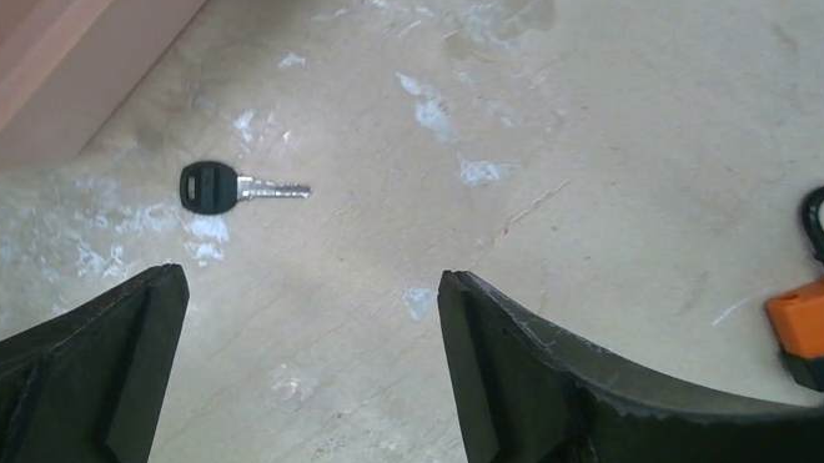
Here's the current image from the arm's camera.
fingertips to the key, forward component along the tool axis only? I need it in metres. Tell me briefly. Around 0.096 m forward.
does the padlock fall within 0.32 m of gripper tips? yes
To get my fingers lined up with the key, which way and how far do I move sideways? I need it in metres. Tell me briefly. Probably 0.052 m left.
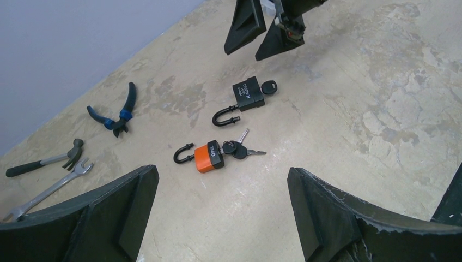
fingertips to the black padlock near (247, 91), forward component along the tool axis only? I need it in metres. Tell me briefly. Around 0.258 m forward.
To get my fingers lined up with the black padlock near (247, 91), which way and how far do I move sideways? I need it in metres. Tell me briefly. Probably 0.032 m right.
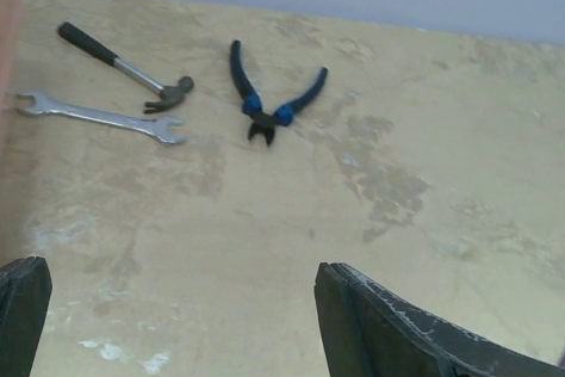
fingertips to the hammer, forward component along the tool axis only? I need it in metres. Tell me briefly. Around 0.359 m forward.
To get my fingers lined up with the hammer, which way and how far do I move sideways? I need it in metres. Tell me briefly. Probably 0.032 m left.
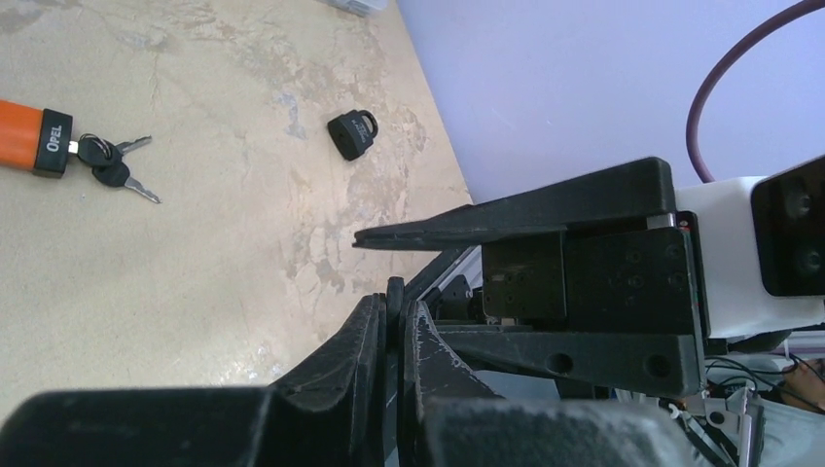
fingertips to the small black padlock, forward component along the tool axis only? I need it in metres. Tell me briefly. Around 0.368 m forward.
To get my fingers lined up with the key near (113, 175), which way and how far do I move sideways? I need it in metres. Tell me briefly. Probably 0.232 m left.
